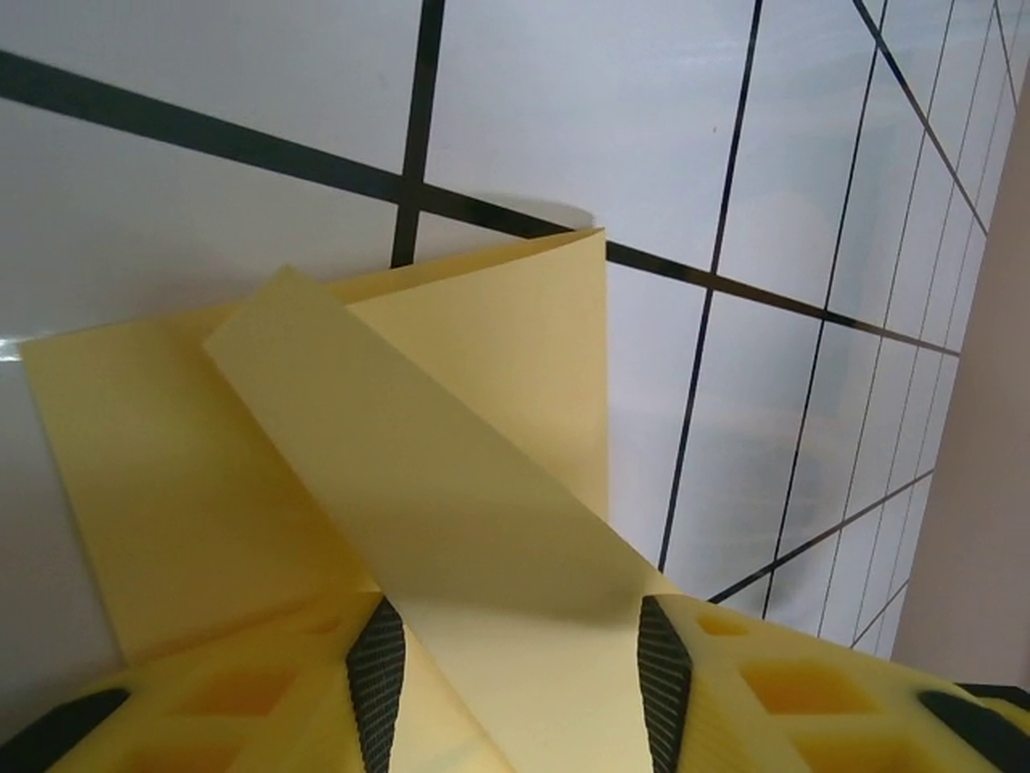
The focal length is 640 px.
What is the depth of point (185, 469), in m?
0.074
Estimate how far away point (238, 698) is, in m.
0.072
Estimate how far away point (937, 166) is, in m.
0.338
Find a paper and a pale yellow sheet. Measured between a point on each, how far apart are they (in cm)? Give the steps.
Paper: at (205, 538), depth ≈ 7.7 cm
Pale yellow sheet: at (517, 588), depth ≈ 9.4 cm
Difference in the image plane ≈ 4.0 cm
Depth difference = 9.4 - 7.7 = 1.7 cm
Distance = √(difference in the image plane² + depth difference²) = √(4.0² + 1.7²) = 4.3 cm
